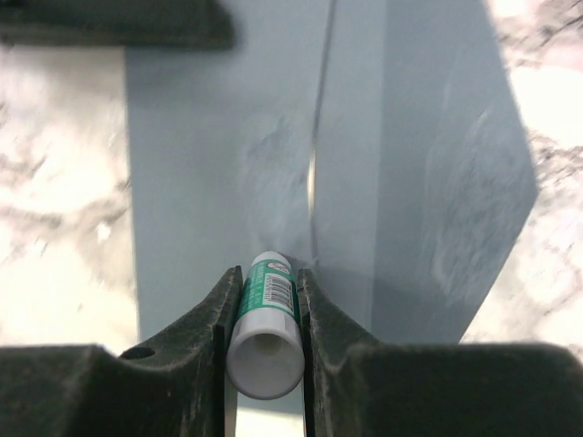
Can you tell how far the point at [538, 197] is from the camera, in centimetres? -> It's roughly 15.1 centimetres from the lens.
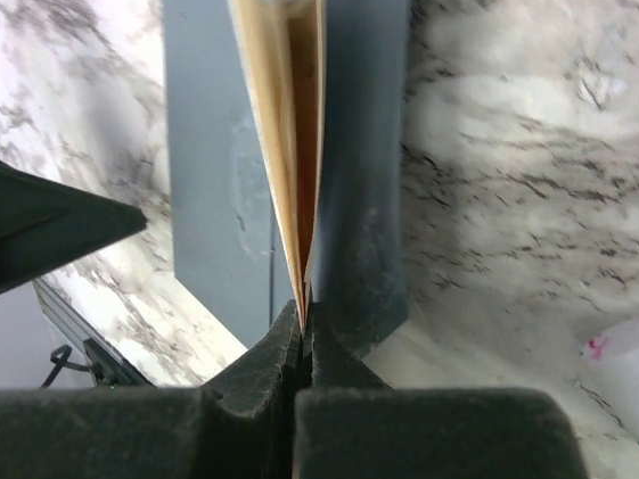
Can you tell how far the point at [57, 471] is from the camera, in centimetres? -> It's roughly 3.0 centimetres from the lens.
